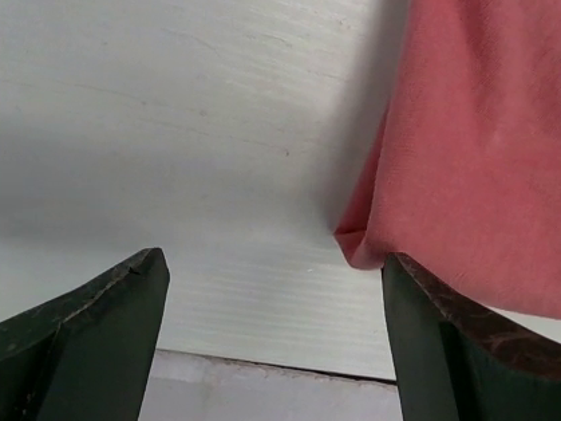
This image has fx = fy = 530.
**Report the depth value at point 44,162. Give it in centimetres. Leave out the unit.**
16.4

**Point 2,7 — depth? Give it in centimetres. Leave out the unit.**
14.2

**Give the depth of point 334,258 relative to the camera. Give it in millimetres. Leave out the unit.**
191

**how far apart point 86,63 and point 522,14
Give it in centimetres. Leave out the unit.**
12.6

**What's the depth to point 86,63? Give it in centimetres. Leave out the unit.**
15.1

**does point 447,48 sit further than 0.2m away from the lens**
no

